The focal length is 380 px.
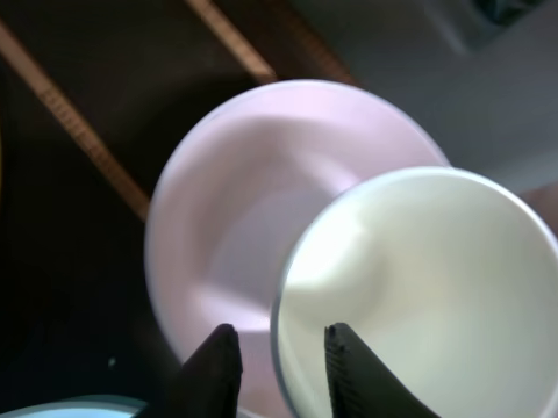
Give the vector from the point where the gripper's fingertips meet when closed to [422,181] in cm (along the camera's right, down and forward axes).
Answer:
(4.7, -4.3, 2.6)

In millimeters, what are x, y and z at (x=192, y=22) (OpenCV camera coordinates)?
(-41, -88, 177)

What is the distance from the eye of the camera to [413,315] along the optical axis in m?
0.147

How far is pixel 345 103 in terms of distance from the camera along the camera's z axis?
145 millimetres

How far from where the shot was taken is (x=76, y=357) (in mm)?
144

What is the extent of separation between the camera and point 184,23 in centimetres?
17.6

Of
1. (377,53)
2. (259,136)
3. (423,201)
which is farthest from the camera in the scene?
(377,53)

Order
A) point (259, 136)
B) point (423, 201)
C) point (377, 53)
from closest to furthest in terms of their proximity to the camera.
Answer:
point (423, 201) → point (259, 136) → point (377, 53)

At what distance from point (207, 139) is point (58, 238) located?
0.075m

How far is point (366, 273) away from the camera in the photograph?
15.6 centimetres

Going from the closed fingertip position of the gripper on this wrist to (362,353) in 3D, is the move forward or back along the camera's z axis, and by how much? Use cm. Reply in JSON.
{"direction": "back", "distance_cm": 2.1}

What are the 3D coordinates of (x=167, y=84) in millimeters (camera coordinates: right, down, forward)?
(-50, -56, 170)

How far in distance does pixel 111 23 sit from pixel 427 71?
14.3 centimetres

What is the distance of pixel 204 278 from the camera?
0.465 feet

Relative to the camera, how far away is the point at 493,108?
158 millimetres

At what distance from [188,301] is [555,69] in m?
0.151

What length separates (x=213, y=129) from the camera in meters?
0.128

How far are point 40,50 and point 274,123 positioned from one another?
10.5cm

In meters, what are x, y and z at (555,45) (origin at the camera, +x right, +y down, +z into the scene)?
(0.093, -0.055, 0.126)

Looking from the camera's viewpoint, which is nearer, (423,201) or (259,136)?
(423,201)

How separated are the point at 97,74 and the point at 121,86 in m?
0.011

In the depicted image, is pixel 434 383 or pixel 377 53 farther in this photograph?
pixel 377 53

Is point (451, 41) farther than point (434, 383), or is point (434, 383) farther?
point (451, 41)

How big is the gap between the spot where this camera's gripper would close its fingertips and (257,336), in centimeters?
5.8

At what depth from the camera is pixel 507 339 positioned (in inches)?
4.86

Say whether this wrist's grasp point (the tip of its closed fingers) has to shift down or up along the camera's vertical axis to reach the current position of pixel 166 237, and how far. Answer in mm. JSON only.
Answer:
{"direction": "up", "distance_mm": 25}
